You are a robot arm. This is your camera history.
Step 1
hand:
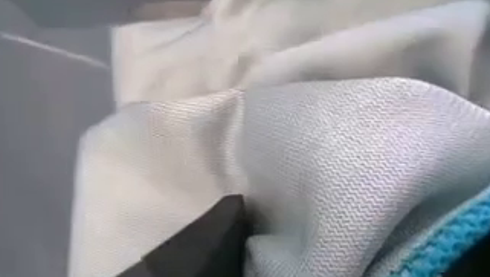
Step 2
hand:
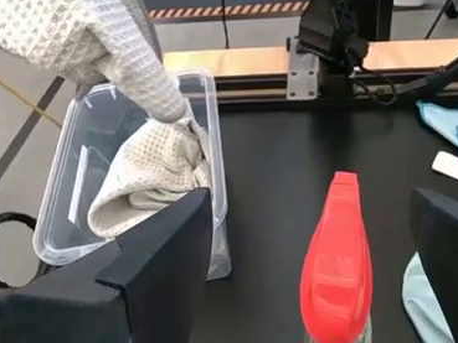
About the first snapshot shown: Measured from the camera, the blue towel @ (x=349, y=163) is 0.079 m away.
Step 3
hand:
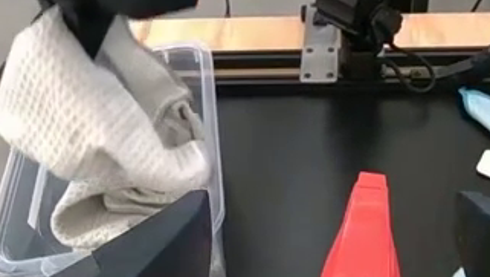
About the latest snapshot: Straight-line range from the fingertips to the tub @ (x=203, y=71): 0.420 m.
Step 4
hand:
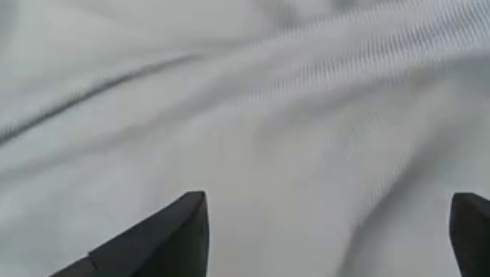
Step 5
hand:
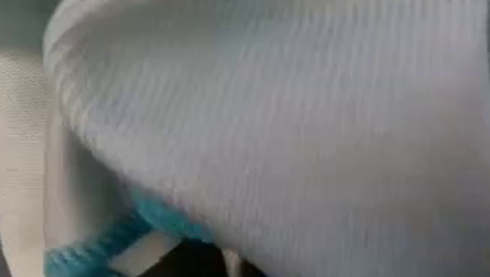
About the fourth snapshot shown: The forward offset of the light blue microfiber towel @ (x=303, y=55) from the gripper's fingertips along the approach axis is 0.054 m.
